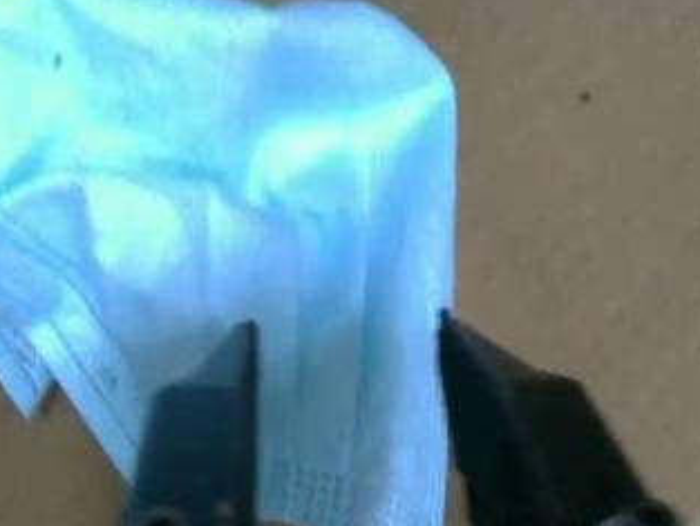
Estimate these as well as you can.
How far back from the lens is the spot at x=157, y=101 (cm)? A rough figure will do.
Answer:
16 centimeters
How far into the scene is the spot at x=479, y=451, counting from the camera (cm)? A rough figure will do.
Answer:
12 centimeters
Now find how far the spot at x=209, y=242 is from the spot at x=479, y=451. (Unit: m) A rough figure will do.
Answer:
0.07 meters
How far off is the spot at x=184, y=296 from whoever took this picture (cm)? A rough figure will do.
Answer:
15 centimeters
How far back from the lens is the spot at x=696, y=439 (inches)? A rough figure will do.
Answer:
7 inches
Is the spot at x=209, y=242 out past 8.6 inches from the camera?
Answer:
nope
